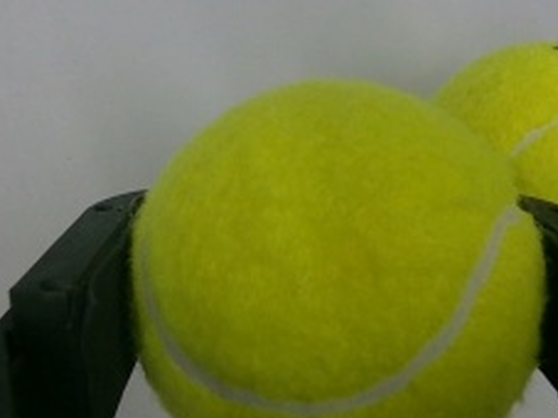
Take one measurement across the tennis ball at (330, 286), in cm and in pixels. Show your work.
True span: about 5.8 cm
Endpoints: (136, 286), (542, 286)
Span in pixels = 542 - 136 = 406 px
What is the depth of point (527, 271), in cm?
7.4
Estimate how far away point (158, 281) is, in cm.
7.5
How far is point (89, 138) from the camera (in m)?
0.15
